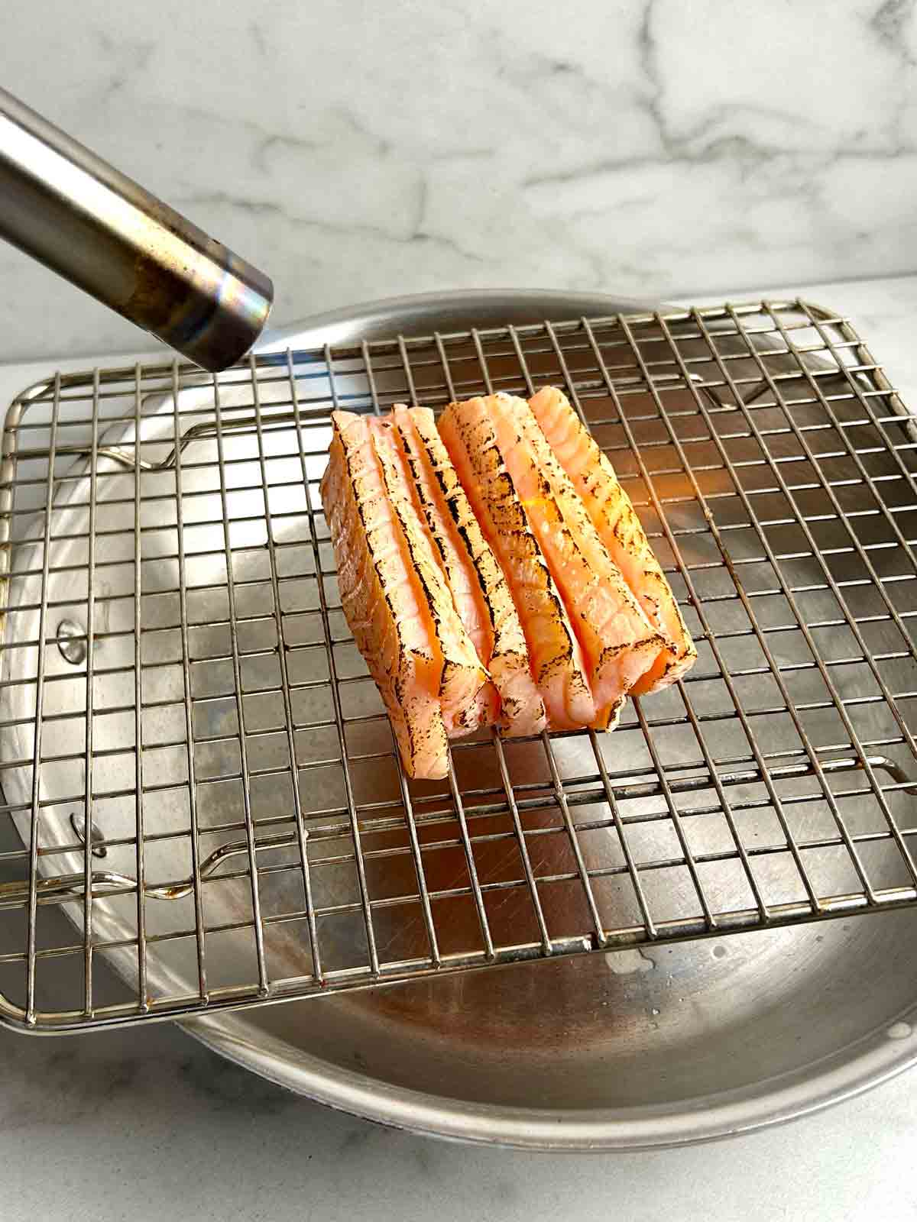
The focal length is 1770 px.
Whats the length of the salmon fillet located at (383, 596)
A rough figure will do. Probably 5 in.
